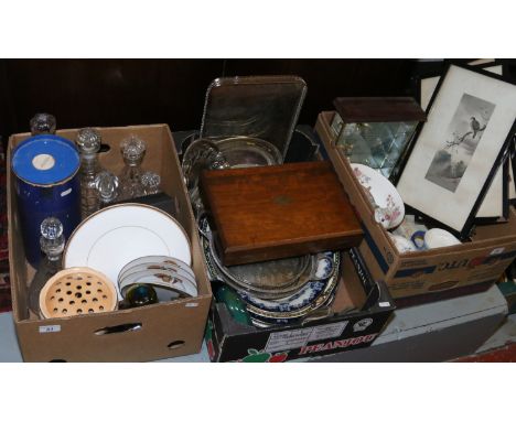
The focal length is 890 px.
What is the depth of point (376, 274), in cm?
202.8
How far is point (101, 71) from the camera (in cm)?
207.3
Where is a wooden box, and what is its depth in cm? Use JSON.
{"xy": [278, 212], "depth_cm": 192.8}
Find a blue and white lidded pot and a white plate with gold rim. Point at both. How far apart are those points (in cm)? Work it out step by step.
Blue and white lidded pot: pixel (46, 187), depth ~ 179.4 cm
White plate with gold rim: pixel (125, 239), depth ~ 195.6 cm
Difference across the image ~ 17.2 cm
Depth difference = 195.6 - 179.4 = 16.2 cm
Straight-line distance = sqrt(difference across the image**2 + depth difference**2) = sqrt(17.2**2 + 16.2**2) = 23.6 cm
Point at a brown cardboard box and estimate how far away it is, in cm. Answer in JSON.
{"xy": [127, 323], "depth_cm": 175.2}
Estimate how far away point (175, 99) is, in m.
2.208
